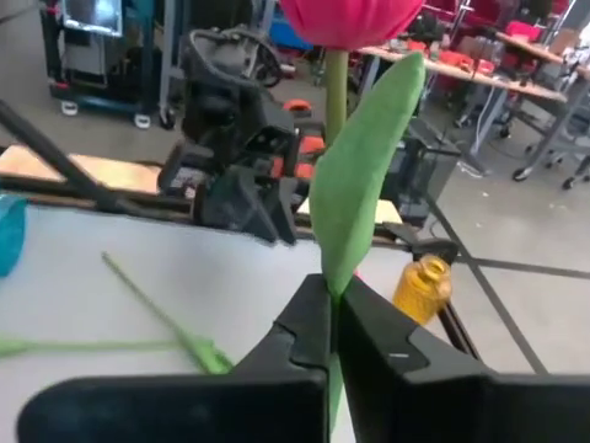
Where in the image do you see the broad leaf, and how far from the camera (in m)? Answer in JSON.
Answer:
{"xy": [361, 185], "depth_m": 0.085}

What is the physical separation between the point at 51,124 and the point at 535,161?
374.6 centimetres

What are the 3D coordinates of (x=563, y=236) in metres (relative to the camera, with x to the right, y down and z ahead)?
(1.947, 0.112, 2.845)

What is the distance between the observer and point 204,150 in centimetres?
35.7

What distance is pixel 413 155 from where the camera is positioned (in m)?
2.212

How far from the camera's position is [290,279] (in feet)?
1.943

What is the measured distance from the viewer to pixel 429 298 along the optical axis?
1.785 feet

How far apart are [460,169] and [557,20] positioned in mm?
1876

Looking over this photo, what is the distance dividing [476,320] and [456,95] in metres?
3.037

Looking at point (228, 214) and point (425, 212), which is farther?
point (425, 212)

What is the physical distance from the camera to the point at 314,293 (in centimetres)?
9.2

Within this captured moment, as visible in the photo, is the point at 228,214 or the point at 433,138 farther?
the point at 433,138

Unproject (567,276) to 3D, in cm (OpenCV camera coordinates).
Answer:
(169.2, 34.1, 243.6)

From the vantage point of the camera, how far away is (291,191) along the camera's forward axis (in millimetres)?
423

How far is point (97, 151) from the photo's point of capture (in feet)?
7.299

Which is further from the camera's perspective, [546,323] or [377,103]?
[546,323]

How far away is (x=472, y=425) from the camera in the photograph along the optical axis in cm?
3.9

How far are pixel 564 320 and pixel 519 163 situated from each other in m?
2.194
